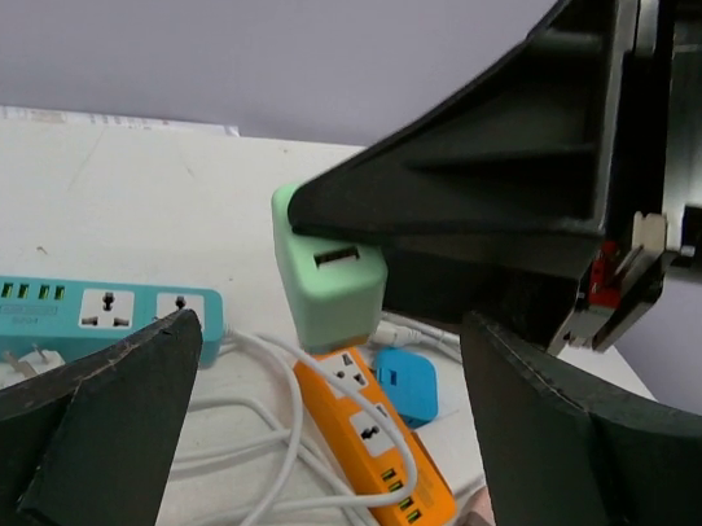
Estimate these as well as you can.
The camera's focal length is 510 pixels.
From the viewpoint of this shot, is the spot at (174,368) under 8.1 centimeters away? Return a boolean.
False

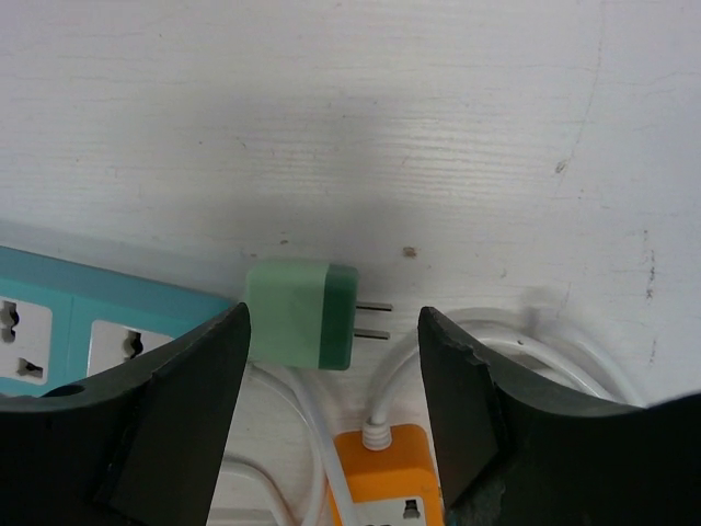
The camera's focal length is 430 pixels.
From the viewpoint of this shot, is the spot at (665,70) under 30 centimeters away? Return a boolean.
True

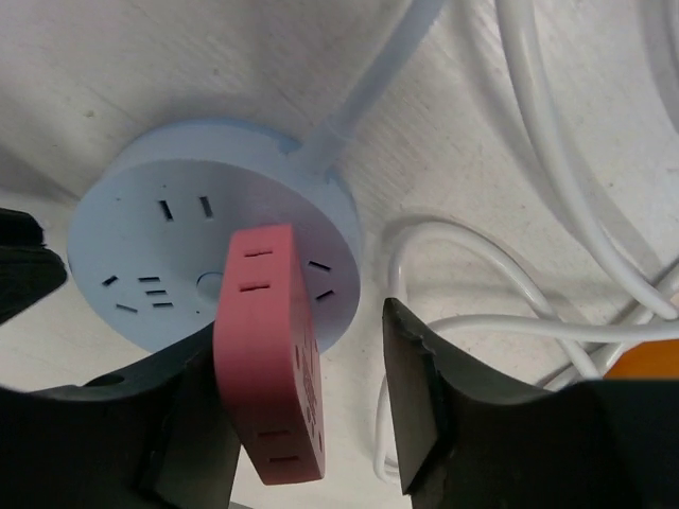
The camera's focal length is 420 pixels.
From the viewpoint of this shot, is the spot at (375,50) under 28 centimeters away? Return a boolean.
True

